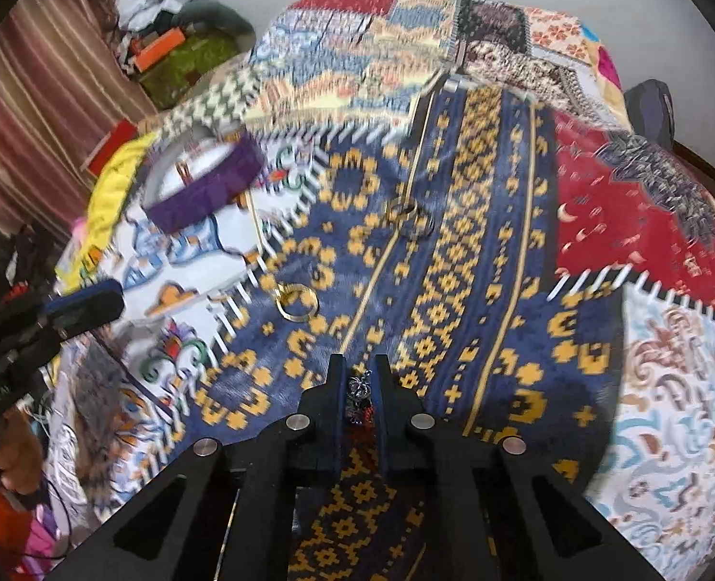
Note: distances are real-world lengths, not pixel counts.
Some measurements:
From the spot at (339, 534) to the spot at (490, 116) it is 234 mm.
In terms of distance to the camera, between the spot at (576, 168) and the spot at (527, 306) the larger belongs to the spot at (576, 168).
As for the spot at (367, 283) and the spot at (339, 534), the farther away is the spot at (367, 283).
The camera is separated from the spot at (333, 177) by 182 mm.
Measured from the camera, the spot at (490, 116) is 151 mm away.
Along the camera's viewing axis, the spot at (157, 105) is 1210 mm out.
